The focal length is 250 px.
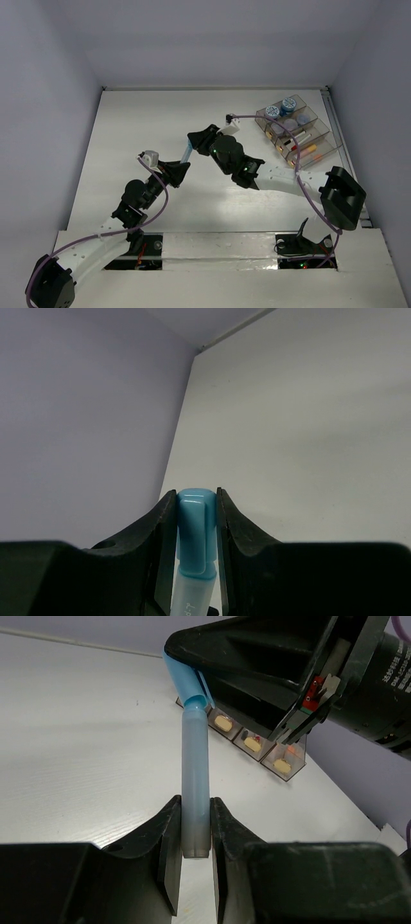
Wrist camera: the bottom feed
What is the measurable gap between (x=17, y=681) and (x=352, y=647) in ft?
1.53

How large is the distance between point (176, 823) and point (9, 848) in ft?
0.22

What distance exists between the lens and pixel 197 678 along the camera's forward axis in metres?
0.14

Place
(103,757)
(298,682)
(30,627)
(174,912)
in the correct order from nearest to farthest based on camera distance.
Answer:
1. (174,912)
2. (298,682)
3. (103,757)
4. (30,627)

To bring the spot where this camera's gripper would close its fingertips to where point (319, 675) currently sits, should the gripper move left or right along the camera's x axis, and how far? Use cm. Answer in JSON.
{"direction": "right", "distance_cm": 6.4}

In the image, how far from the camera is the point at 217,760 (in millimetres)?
509

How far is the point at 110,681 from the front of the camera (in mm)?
507

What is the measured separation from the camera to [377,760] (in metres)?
0.68

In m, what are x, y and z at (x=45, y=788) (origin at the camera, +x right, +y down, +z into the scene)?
(-0.197, 0.018, 0.304)

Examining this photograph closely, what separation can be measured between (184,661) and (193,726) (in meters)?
0.04

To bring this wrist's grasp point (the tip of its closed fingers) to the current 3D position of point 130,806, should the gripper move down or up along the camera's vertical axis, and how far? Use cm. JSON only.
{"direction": "down", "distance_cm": 2.8}

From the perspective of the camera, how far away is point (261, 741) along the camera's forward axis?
54.8 centimetres

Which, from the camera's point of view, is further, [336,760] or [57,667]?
[336,760]

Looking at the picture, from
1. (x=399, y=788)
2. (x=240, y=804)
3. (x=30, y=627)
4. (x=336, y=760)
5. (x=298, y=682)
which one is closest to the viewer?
(x=298, y=682)

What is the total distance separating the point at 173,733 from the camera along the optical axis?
1.625 feet

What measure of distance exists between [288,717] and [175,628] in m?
0.68

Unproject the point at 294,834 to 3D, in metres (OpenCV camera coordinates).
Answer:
(0.165, 0.115, 0.473)

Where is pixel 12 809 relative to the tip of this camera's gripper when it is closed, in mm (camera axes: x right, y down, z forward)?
(-207, 22, 122)

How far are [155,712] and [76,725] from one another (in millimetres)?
162

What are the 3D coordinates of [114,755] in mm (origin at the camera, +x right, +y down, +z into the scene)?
(-143, -28, 388)

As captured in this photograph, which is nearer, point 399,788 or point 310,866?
point 310,866

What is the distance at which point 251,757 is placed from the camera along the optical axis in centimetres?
57.7

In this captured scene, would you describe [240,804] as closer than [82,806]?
No

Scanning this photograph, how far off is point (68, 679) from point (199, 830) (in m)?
0.46

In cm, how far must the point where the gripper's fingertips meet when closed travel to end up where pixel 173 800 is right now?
2.1

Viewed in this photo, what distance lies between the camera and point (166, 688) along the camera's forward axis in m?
0.60

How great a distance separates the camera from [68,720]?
389 millimetres
